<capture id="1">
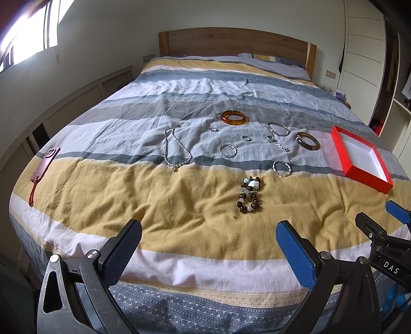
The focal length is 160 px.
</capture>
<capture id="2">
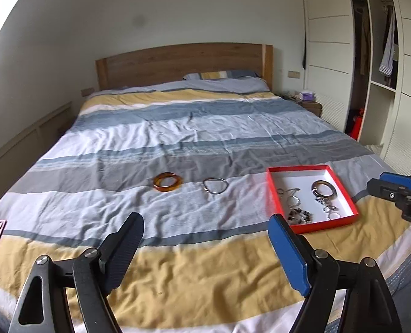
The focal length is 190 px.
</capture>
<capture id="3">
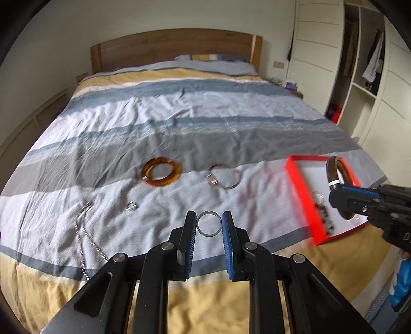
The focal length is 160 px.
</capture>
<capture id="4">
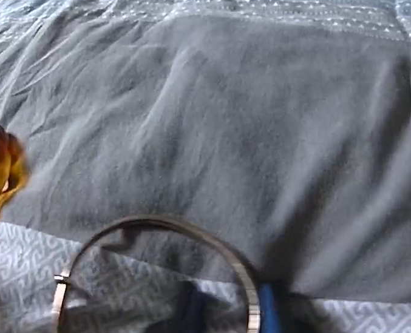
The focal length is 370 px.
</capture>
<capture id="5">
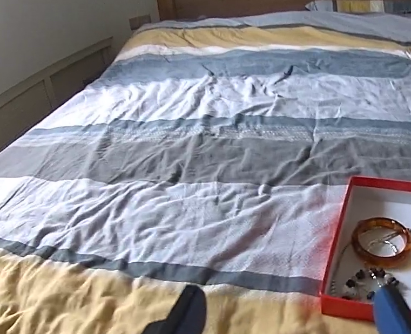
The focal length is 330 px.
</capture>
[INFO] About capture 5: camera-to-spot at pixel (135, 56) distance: 150 cm
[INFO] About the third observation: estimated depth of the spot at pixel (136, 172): 32 cm
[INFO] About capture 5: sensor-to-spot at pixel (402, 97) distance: 73 cm
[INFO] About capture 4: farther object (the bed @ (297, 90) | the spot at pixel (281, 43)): the spot at pixel (281, 43)
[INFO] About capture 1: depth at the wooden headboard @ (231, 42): 128 cm
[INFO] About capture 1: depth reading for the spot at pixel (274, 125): 43 cm
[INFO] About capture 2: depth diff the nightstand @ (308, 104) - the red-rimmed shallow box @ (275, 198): 124 cm
